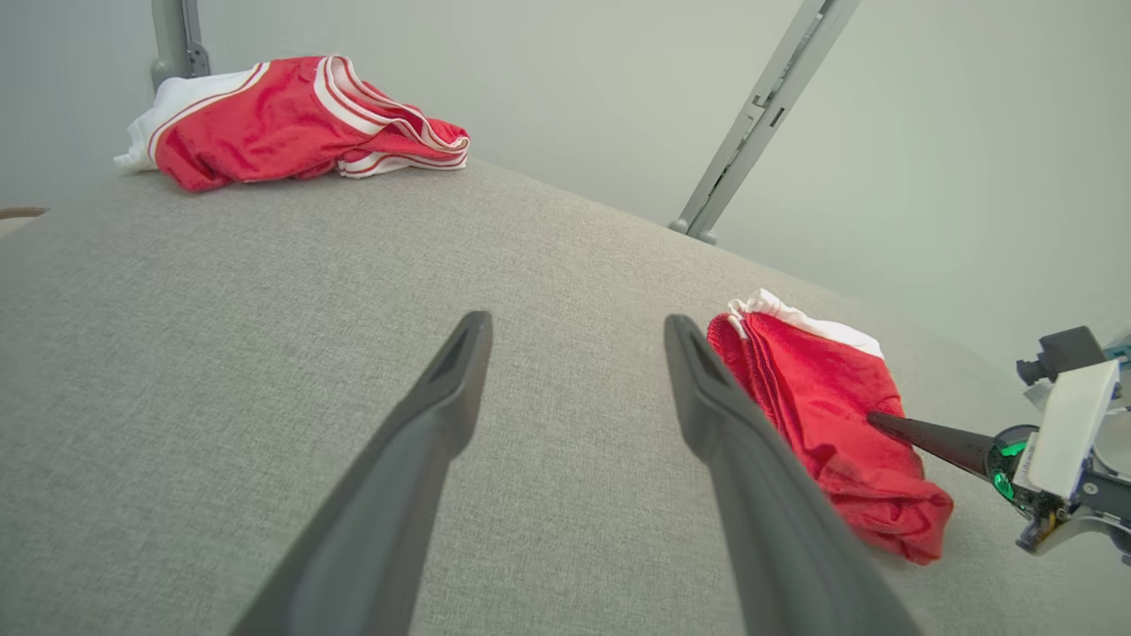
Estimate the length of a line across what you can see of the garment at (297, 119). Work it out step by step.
Physical span ≈ 23.3 cm
Endpoints: (129, 134), (418, 110)
Span in pixels = sqrt((418 - 129)^2 + (134 - 110)^2) = 290 px
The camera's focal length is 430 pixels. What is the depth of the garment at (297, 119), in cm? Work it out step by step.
Distance = focal length * physical span / span in pixels = 430 * 23.3 / 290 = 34.5 cm
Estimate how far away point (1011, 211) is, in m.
0.79
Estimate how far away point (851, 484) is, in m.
0.25
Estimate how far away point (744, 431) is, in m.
0.07
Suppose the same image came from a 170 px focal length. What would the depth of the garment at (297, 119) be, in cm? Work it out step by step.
Distance = focal length * physical span / span in pixels = 170 * 23.3 / 290 = 13.7 cm
